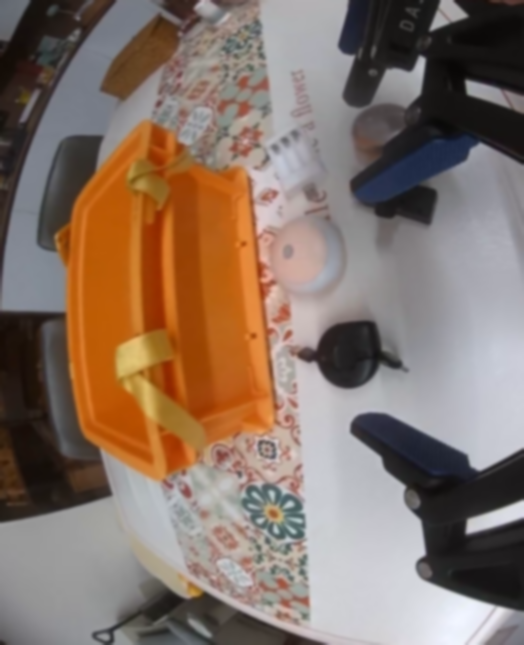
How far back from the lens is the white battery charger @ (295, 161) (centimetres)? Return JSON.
{"value_cm": 26.0}
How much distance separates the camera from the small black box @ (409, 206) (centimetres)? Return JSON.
{"value_cm": 18.8}
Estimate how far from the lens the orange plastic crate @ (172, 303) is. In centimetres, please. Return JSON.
{"value_cm": 20.0}
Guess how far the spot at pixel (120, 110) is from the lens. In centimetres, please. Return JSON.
{"value_cm": 59.7}
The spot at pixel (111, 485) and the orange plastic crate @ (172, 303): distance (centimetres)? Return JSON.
{"value_cm": 70.2}
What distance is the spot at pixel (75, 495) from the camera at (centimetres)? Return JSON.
{"value_cm": 93.3}
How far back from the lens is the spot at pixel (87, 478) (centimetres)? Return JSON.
{"value_cm": 102.1}
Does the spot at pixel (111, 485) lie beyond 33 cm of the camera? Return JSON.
{"value": true}
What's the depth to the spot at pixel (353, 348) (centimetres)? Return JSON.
{"value_cm": 21.6}
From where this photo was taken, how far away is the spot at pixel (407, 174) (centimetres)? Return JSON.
{"value_cm": 8.0}
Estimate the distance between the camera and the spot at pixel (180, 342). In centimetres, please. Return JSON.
{"value_cm": 21.2}
